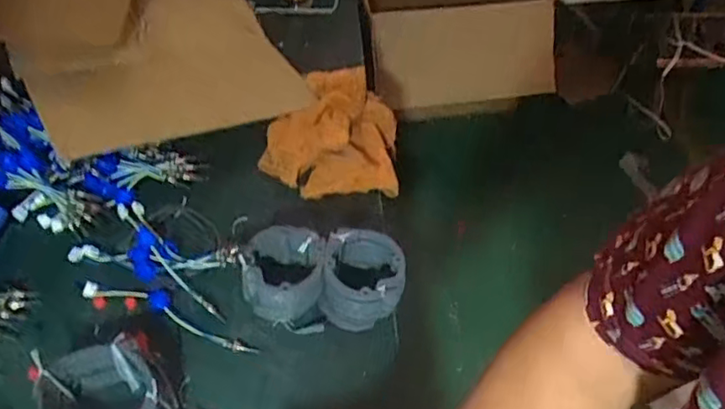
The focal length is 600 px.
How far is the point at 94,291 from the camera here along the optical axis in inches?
30.07

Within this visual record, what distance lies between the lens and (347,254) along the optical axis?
0.80 m

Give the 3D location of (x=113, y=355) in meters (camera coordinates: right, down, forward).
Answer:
(-0.277, 0.168, 0.648)

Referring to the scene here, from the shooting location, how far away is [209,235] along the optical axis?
0.84 m

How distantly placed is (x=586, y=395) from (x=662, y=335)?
0.08 meters

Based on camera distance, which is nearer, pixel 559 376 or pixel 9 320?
pixel 559 376

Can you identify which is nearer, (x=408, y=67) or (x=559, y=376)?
(x=559, y=376)

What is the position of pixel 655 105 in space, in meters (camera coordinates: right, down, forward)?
(1.025, -0.346, 2.138)

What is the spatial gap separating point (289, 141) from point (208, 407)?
0.40 meters

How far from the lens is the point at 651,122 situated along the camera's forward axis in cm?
215.8

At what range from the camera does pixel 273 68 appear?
105.4 cm

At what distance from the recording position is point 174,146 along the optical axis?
89.4 centimetres

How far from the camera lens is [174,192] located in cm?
86.2

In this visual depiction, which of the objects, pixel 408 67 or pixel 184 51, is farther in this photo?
pixel 408 67

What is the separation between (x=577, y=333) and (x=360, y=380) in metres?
0.41

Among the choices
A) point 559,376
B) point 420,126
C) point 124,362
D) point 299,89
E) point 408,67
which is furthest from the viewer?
point 420,126

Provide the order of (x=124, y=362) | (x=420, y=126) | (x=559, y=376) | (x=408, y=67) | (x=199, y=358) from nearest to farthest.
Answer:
(x=559, y=376)
(x=124, y=362)
(x=199, y=358)
(x=408, y=67)
(x=420, y=126)

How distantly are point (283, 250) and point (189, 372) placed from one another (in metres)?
0.20

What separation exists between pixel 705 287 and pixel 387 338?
1.687 ft

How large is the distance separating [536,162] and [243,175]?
1455 mm

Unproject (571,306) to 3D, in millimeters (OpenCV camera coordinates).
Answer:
(127, 62, 366)

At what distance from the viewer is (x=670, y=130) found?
2.20m

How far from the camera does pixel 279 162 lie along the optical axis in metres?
0.90
